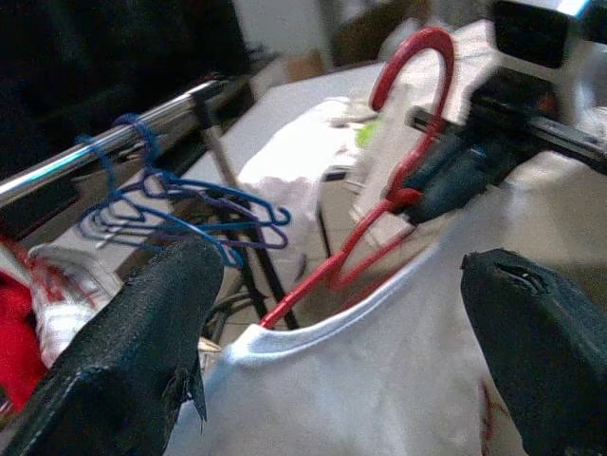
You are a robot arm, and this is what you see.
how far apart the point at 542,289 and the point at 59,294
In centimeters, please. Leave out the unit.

45.2

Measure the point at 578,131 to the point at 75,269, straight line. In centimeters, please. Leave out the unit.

47.5

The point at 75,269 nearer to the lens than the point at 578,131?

no

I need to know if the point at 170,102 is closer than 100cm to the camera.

yes

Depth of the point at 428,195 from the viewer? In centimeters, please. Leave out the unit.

19.9

